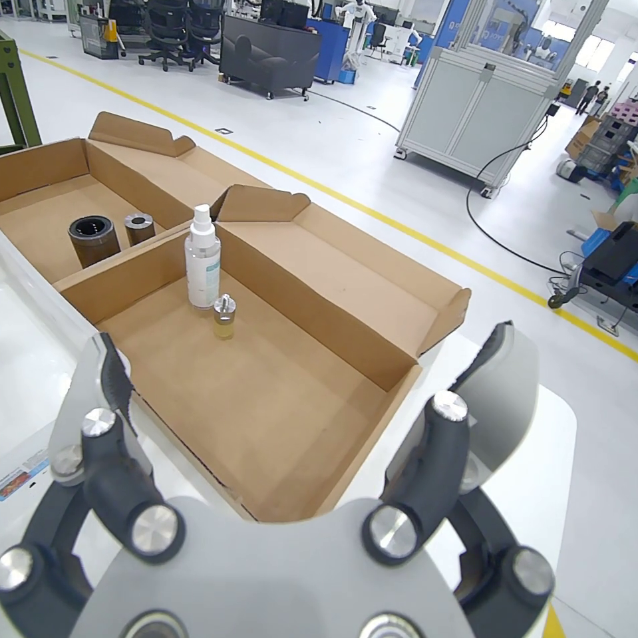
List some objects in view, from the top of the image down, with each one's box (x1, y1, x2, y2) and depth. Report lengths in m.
1. blue cabinet: [307, 19, 349, 82]; 3.816 m
2. black office chair: [369, 22, 387, 60]; 6.241 m
3. open cardboard box: [55, 186, 470, 522]; 0.387 m
4. white spray bottle: [185, 204, 221, 310]; 0.350 m
5. dark metal cylinder: [124, 213, 156, 246]; 0.431 m
6. dark metal cylinder: [69, 216, 120, 268]; 0.375 m
7. small glass bottle: [214, 293, 236, 340]; 0.365 m

